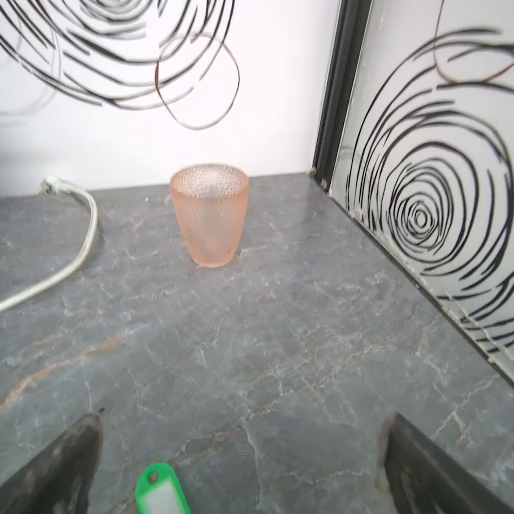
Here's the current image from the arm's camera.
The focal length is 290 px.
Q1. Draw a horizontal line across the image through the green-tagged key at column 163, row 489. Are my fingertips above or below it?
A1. above

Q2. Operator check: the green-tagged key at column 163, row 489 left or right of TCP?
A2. left

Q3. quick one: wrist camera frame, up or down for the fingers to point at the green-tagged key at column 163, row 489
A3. down

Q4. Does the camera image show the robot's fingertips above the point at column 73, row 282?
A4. no

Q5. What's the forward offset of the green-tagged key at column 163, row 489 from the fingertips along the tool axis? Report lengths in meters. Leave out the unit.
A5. 0.024

